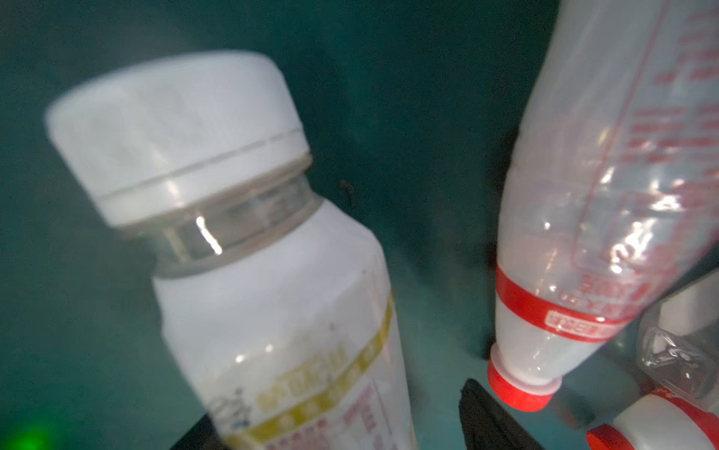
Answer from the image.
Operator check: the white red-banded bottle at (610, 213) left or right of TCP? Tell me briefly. Right for the white red-banded bottle at (610, 213).
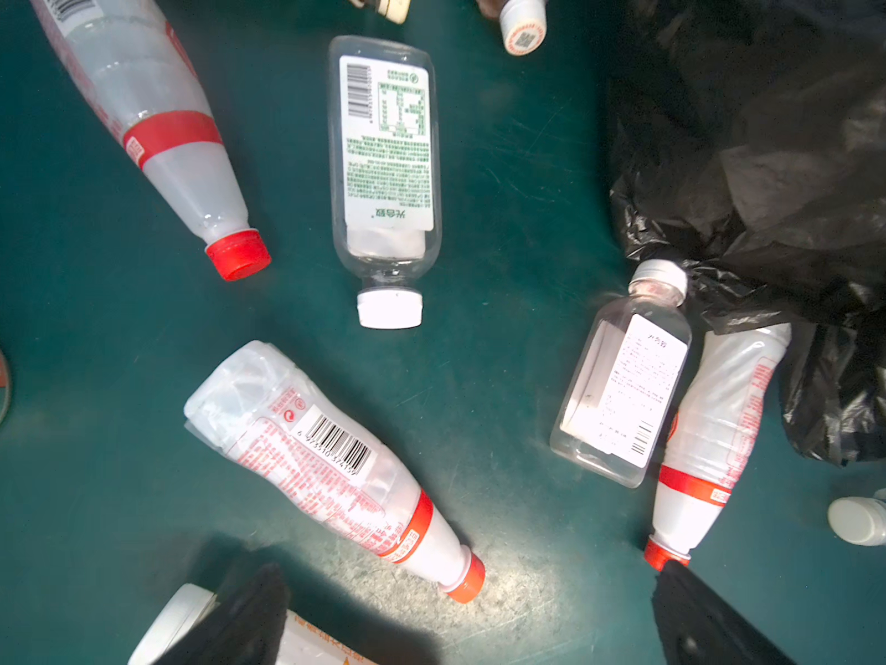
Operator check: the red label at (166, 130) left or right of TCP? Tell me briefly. Left for the red label at (166, 130).
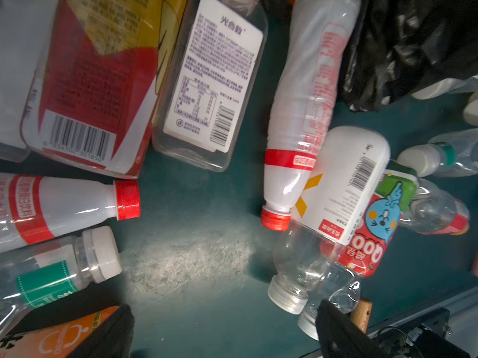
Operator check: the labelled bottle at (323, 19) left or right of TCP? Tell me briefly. Right for the labelled bottle at (323, 19).
